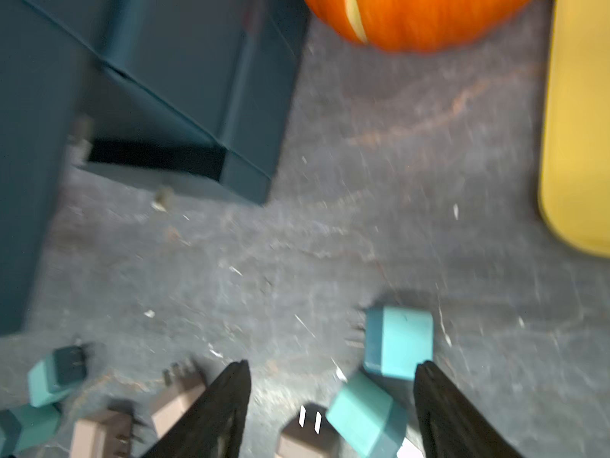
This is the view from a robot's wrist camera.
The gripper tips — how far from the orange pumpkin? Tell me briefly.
Measured at the fingertips, my distance to the orange pumpkin is 204 mm.
